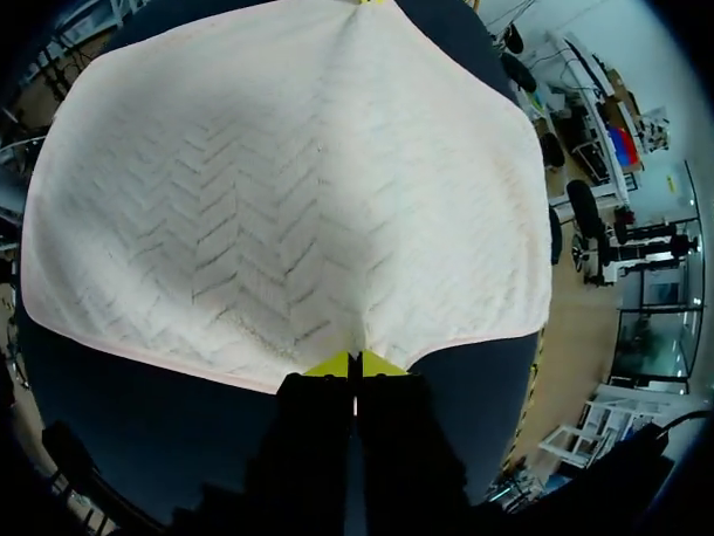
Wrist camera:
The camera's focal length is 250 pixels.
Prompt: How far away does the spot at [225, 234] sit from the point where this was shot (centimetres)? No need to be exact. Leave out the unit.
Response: 14

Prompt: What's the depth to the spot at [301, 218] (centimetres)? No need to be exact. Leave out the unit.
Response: 15

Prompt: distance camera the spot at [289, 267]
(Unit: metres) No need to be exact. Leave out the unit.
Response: 0.15

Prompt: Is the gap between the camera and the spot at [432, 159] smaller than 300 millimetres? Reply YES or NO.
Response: YES

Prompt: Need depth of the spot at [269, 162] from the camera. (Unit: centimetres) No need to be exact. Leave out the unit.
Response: 15

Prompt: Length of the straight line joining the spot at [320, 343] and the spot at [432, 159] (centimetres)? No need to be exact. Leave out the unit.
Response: 17

